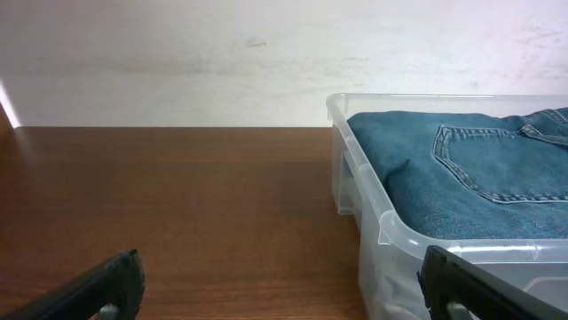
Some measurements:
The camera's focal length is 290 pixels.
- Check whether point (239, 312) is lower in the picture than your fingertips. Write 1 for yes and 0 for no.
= 1
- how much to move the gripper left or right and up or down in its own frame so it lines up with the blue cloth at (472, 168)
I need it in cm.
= 19.1 to the right, then 6.3 down
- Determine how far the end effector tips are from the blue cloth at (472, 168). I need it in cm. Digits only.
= 27.5
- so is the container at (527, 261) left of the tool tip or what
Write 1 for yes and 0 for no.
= 0
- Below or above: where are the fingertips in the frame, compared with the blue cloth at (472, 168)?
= below
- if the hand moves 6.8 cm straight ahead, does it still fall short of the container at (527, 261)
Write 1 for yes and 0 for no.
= 0
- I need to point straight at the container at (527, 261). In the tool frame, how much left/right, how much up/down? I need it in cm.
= 13.0 to the right, then 4.3 down
